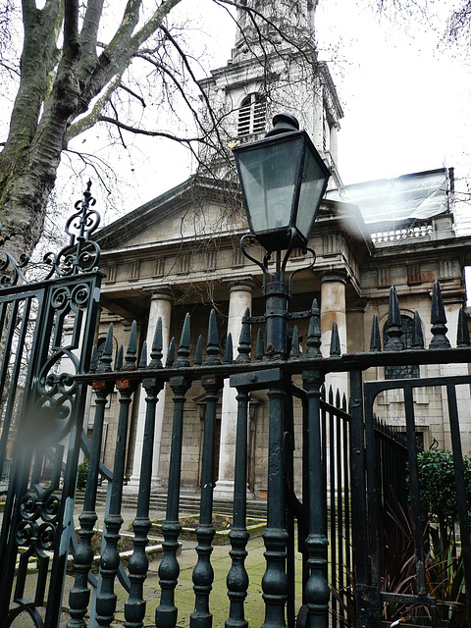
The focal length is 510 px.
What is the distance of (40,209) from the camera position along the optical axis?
6.13 metres

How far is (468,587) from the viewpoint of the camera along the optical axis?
202cm

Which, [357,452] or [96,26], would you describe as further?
[96,26]

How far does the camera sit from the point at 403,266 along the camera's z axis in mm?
18516

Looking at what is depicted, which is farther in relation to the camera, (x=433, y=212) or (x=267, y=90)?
(x=433, y=212)

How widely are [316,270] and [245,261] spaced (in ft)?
8.11

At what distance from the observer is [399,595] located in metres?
2.38

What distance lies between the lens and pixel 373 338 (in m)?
2.35

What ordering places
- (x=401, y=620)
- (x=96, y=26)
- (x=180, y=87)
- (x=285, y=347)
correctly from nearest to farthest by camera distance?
(x=285, y=347) → (x=401, y=620) → (x=96, y=26) → (x=180, y=87)

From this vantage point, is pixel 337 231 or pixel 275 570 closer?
pixel 275 570

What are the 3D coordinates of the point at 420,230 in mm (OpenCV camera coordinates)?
(6903, -3131, 19109)

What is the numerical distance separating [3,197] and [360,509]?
17.6 ft

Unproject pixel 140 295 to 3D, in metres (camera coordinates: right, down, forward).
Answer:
(-3.64, -0.70, 19.66)

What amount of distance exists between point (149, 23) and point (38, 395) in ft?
23.6

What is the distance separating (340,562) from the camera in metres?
3.54

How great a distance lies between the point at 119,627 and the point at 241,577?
270 cm

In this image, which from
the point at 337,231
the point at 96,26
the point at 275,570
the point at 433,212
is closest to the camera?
the point at 275,570

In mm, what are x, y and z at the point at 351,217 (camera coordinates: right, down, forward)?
(3683, -3062, 16219)

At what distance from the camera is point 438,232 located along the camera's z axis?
18.7 metres

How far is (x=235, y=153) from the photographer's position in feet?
9.86

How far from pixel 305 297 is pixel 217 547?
13005 mm

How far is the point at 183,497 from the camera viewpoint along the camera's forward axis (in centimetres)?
1627

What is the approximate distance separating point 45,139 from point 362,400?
5.50m
